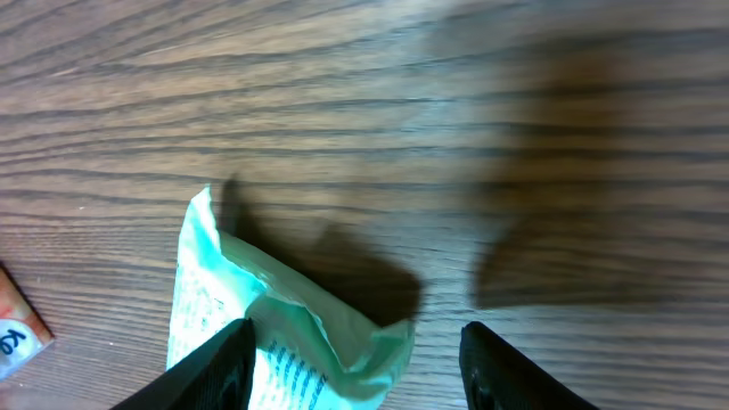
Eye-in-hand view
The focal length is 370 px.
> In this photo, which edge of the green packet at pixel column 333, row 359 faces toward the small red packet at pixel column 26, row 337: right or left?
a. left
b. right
a. left
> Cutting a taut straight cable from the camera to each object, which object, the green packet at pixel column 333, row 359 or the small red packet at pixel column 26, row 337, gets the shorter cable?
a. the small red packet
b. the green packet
b. the green packet
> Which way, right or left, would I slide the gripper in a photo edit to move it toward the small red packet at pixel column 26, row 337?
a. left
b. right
a. left
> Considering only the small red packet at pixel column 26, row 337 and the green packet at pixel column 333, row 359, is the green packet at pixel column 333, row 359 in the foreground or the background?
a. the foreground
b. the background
a. the foreground
